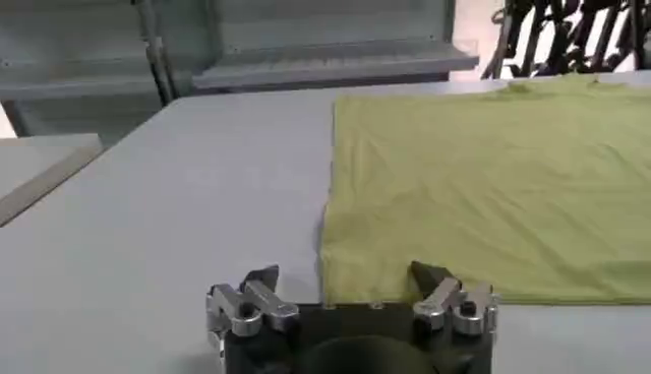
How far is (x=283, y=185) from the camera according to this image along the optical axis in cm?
32.7

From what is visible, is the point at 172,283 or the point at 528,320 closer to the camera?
the point at 528,320

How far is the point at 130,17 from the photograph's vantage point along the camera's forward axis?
1306mm

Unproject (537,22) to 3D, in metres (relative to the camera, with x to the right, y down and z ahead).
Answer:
(0.688, -0.549, 1.085)

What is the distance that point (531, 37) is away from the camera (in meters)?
1.107

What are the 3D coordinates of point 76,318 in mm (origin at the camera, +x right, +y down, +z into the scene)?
(-153, 78, 204)

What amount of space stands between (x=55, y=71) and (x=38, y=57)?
21.4 centimetres

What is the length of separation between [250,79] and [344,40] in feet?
1.582

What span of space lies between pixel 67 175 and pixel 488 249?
476mm

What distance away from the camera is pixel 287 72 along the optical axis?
1066mm

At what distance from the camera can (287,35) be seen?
1329 mm

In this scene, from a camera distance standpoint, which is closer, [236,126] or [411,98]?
[236,126]

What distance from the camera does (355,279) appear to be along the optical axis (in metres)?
0.215

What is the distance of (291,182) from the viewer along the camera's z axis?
33.2 cm

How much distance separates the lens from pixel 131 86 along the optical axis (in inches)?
42.19

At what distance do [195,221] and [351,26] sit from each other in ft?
4.088

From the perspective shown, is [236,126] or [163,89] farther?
[163,89]

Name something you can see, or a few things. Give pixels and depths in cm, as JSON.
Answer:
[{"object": "shirt", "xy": [488, 182], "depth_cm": 30.4}, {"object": "worktop", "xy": [163, 204], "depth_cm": 31.2}]
